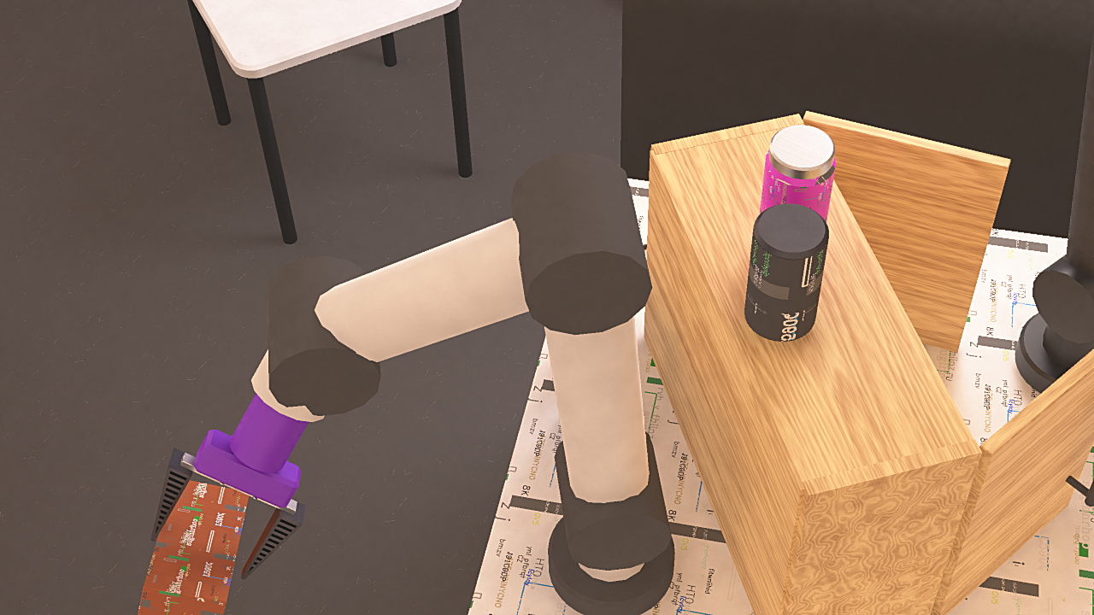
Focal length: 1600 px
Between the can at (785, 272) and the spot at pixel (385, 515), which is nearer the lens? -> Looks like the can at (785, 272).
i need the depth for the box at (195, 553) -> Estimated at 1.52 m.
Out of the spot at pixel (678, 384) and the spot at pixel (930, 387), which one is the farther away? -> The spot at pixel (678, 384) is deeper.
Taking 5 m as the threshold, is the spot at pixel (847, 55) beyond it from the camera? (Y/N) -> N
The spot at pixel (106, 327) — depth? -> It's 3.01 m away.
